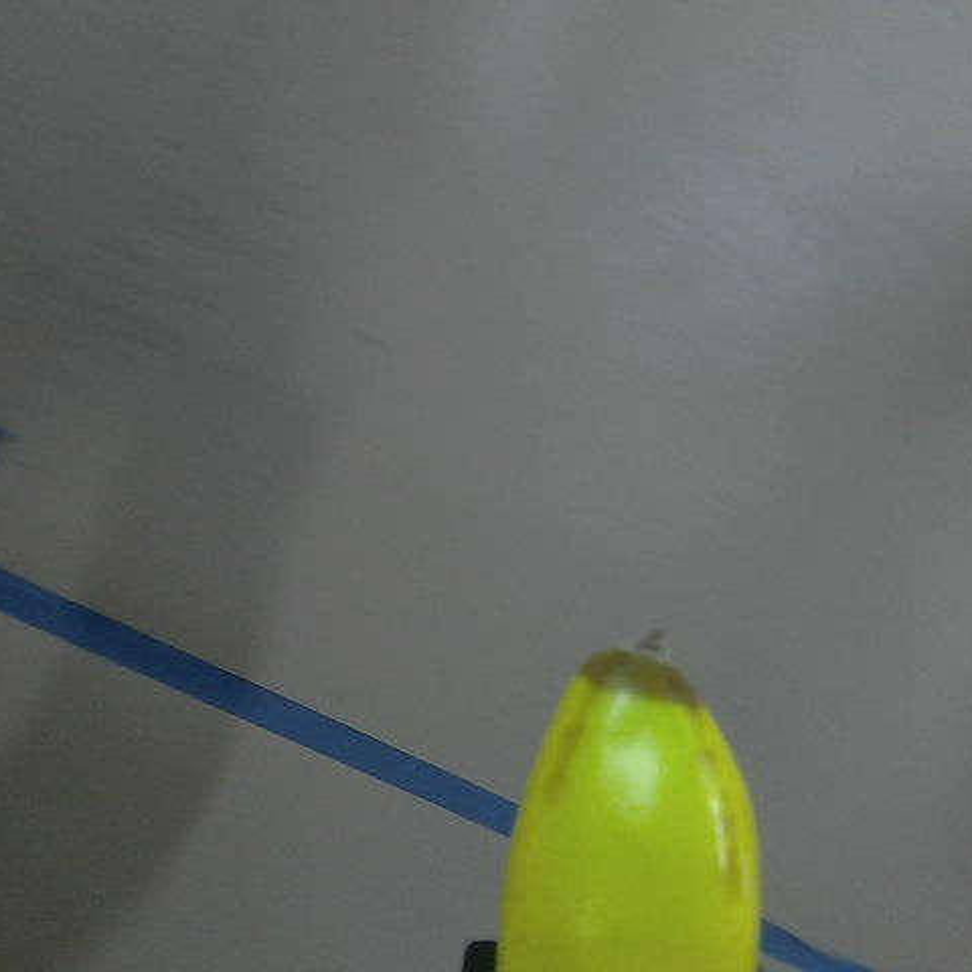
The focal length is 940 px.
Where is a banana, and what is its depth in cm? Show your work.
Location: (634, 841)
Endpoints: (523, 801), (750, 801)
Size in pixels = 750 - 523 = 227 px
Real size ≈ 3.2 cm
Distance = focal length * real size / size in pixels = 940 * 3.2 / 227 = 13.3 cm
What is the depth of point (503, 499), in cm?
28.8
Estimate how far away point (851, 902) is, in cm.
31.9
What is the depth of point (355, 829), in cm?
26.3
